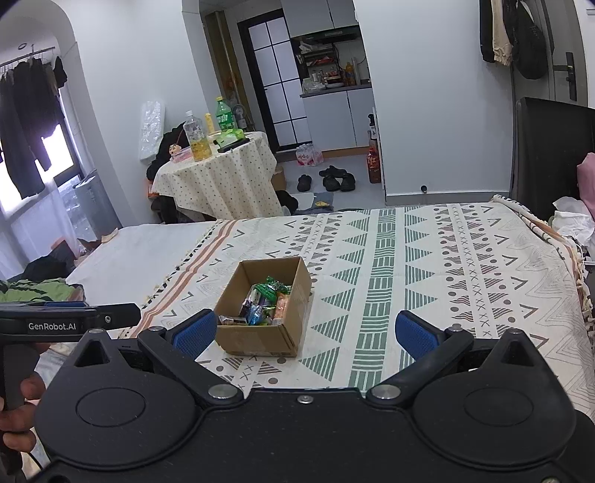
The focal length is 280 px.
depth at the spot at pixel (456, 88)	1284 mm
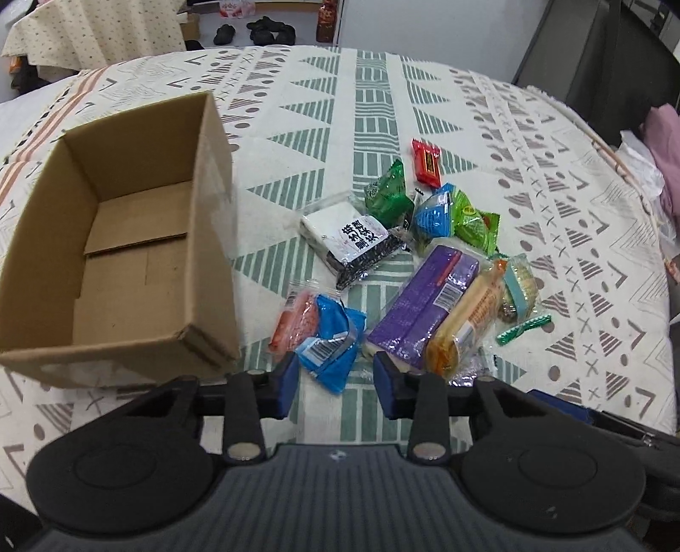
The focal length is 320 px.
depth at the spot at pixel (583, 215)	328 mm
